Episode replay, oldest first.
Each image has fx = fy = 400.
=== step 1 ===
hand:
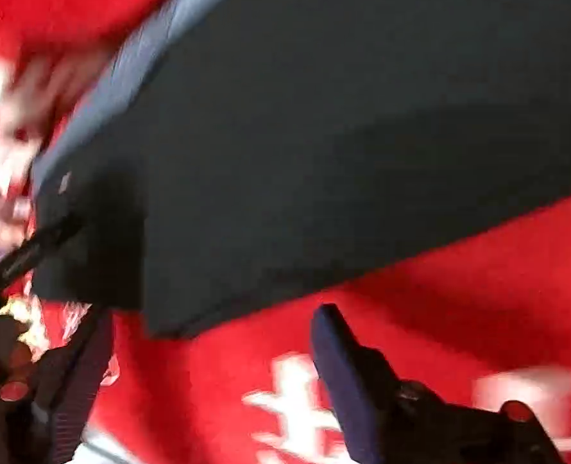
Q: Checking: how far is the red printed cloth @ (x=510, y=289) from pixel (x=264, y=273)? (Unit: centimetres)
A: about 11.4 centimetres
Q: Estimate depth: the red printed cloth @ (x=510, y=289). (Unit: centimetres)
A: about 11.8 centimetres
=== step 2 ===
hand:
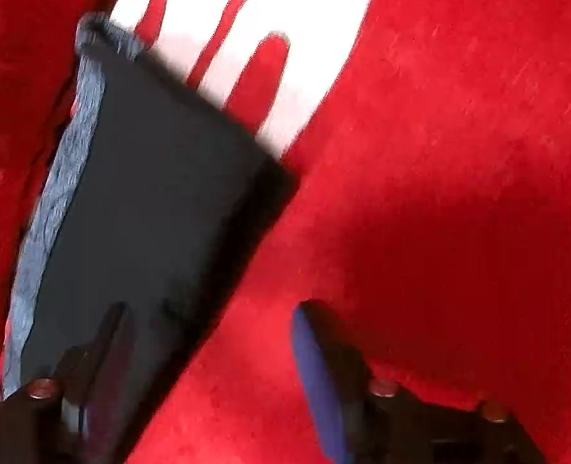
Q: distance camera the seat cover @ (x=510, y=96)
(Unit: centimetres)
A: about 8.6 centimetres
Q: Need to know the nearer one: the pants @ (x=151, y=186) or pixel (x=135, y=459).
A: the pants @ (x=151, y=186)
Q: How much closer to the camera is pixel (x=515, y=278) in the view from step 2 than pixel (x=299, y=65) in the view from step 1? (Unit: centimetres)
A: 7.1 centimetres
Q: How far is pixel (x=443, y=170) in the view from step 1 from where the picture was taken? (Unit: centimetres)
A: about 12.8 centimetres
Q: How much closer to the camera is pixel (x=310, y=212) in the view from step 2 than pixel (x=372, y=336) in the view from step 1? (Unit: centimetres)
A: 3.4 centimetres
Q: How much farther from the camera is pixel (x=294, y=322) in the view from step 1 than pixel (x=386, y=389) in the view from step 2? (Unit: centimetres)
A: 11.5 centimetres
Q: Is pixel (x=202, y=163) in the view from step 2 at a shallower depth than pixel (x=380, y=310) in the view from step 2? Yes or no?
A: no
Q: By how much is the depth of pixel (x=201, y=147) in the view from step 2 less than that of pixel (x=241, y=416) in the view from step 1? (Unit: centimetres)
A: 9.3 centimetres
